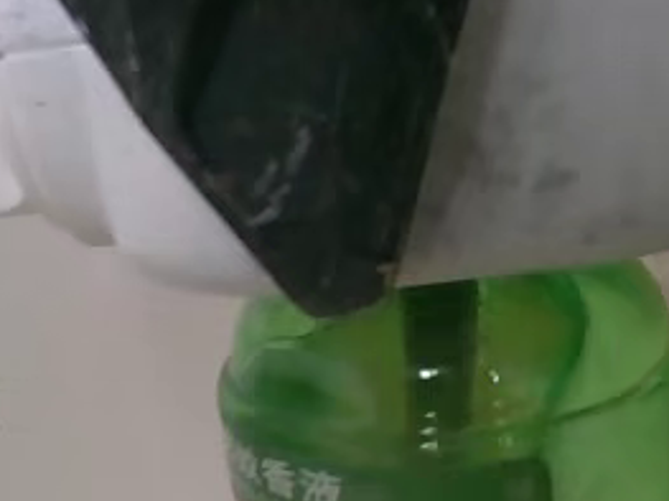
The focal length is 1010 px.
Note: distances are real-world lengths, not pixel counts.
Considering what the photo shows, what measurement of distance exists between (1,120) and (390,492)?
4.2 cm

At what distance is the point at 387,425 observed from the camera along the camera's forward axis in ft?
0.27

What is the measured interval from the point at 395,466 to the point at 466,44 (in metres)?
0.04

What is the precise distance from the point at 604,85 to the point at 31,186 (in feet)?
0.13

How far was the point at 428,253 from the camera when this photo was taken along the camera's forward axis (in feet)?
0.24

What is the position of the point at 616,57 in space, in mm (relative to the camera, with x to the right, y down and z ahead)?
(17, -12, 64)

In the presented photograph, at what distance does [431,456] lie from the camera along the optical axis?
0.269 feet

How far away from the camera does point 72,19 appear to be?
0.07 m

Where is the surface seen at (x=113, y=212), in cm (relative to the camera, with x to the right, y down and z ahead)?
(-1.6, -0.3, 7.1)

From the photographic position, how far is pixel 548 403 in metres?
0.09

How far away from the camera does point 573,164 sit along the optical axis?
0.07 meters

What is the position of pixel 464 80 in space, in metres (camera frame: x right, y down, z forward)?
(0.008, -0.011, 0.066)

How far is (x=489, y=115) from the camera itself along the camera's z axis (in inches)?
2.64

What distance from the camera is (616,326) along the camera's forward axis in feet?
0.30

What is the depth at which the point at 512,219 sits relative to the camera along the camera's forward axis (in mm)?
70
